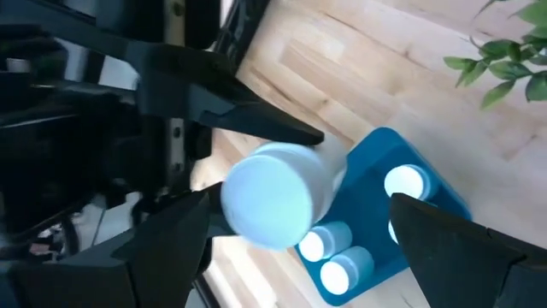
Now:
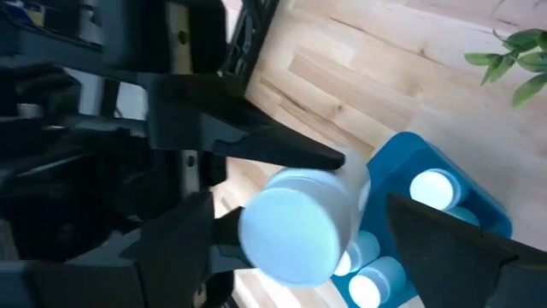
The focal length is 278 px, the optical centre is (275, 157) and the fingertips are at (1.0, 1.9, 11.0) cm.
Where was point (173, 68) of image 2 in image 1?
[166, 39]
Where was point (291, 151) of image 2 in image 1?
[274, 125]
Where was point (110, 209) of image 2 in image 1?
[96, 171]
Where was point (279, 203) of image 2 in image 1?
[261, 170]
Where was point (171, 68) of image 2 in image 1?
[164, 39]
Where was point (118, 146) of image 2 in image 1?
[107, 111]
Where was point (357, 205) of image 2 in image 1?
[332, 185]
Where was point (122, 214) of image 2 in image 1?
[108, 177]
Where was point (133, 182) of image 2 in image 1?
[121, 146]
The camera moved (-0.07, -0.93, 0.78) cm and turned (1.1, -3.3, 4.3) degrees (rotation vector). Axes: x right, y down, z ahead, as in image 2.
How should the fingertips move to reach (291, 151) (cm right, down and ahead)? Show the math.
Match in image 1: (274, 125)
Lens distortion: small
Without the rotation = (274, 125) rotated by (-1.1, 3.3, -4.3) degrees = (288, 130)
Disparity in y = 130 - 151 = -21 px
Pixels from centre = 130 - 157 = -27 px
Depth = (focal length * move down - pixels from centre * move ahead) / disparity = (278 * (-0.93) - (-27) * 0.78) / (-21) = (-258.54 - (-21.06)) / (-21) = -237.48 / (-21) = 11.3 cm
Right of the camera = (x - centre x) * depth / focal length = (291 - 275) * 11.3 / 278 = 0.7 cm
Down from the camera = (y - centre y) * depth / focal length = (151 - 157) * 11.3 / 278 = -0.2 cm
From the fingertips = (right, down, depth) - fingertips = (0.7, -0.2, 11.3) - (1.0, 1.9, 11.0) = (-0.3, -2.1, 0.3) cm
Is that point where the fingertips would close? no
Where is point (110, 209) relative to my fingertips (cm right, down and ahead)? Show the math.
Match in image 1: (96, 171)
Lens distortion: small
Without the rotation = (96, 171) rotated by (-1.1, 3.3, -4.3) degrees = (119, 188)
Disparity in y = 188 - 209 = -21 px
Pixels from centre = 188 - 157 = 31 px
Depth = (focal length * move down - pixels from centre * move ahead) / disparity = (278 * (-0.93) - 31 * 0.78) / (-21) = (-258.54 - 24.18) / (-21) = -282.72 / (-21) = 13.5 cm
Right of the camera = (x - centre x) * depth / focal length = (110 - 275) * 13.5 / 278 = -8.0 cm
Down from the camera = (y - centre y) * depth / focal length = (209 - 157) * 13.5 / 278 = 2.5 cm
From the fingertips = (right, down, depth) - fingertips = (-8.0, 2.5, 13.5) - (1.0, 1.9, 11.0) = (-9.0, 0.6, 2.5) cm
Is that point where the fingertips would close? no
